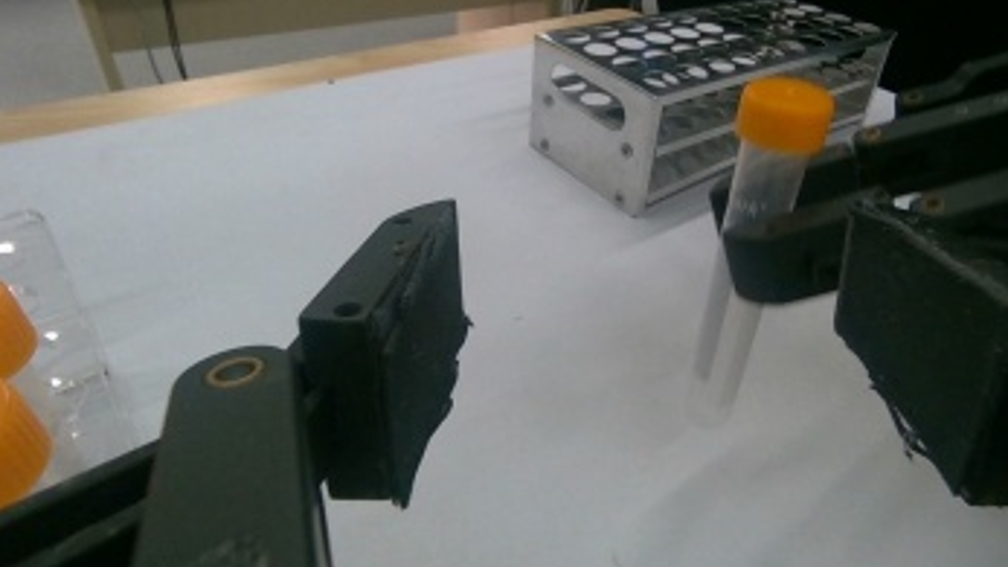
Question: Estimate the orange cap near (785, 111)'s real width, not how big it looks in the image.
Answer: About 2.0 centimeters, judging by the image.

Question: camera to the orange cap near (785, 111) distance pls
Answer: 13.9 centimeters or so.

